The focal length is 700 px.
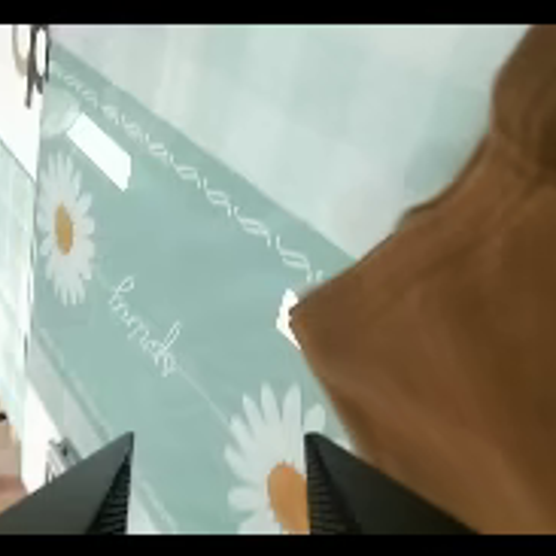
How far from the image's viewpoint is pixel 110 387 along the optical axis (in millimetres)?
540

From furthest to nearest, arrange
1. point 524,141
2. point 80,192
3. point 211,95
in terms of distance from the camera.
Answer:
point 80,192, point 211,95, point 524,141

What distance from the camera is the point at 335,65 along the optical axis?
30.3cm

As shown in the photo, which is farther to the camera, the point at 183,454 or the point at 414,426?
the point at 183,454

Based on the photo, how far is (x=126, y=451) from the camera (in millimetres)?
173

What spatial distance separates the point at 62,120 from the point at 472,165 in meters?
0.399

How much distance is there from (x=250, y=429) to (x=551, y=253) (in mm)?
205

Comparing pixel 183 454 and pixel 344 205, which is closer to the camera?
pixel 344 205

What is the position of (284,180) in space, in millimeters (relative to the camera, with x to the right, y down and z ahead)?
(3, -46, 338)

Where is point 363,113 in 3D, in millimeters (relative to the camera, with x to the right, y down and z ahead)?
(34, -67, 293)

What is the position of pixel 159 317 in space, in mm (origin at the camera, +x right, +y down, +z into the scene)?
(-79, 26, 458)

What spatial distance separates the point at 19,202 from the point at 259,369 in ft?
1.334

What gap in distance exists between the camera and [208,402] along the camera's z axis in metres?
0.418

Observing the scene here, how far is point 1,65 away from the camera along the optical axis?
0.671 meters

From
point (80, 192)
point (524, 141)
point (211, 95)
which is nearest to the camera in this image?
point (524, 141)

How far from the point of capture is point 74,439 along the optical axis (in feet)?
2.043

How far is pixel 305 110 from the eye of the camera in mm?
321

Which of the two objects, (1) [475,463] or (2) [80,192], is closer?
(1) [475,463]

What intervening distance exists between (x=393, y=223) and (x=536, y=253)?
0.211 ft

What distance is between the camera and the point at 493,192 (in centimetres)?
24.5

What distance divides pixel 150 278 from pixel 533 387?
11.13 inches

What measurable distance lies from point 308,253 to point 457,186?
0.293 feet

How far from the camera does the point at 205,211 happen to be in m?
0.398
